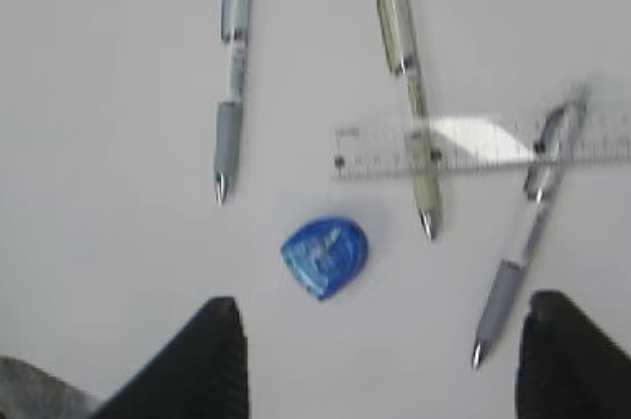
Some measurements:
Ignoring left-right and up-down, how far ahead of the fingers along the approach axis is the pen seen at (394,7)? Measure in cm.
roughly 30 cm
Ignoring left-right and up-down, how far ahead of the fingers along the approach axis is the translucent blue pencil sharpener seen at (325,254)? Measure in cm.
roughly 25 cm
Is the pen seen at (394,7) positioned to the left or right of the gripper in this frame?
right
How much lateral travel brings the tool tip in line with the translucent blue pencil sharpener seen at (325,254)? Measure in cm.
2 cm left
